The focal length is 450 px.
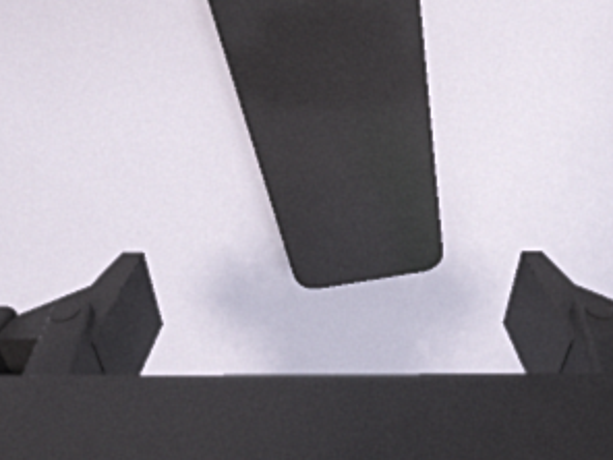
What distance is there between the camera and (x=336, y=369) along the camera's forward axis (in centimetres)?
26.4

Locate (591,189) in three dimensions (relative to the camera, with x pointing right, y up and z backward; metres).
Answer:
(0.128, 0.018, -0.195)

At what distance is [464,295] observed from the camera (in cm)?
23.0

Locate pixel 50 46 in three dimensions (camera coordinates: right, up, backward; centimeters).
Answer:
(-9.5, 6.8, -17.4)

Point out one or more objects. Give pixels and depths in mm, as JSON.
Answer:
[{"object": "phone", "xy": [334, 88], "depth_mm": 168}]

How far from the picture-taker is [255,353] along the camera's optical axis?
25.9 centimetres

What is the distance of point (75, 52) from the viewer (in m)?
0.175

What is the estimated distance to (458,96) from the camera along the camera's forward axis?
0.176m

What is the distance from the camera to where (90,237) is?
0.723ft

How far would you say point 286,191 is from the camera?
0.193 metres

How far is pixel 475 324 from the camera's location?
24.1 centimetres

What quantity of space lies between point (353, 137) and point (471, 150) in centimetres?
5.2
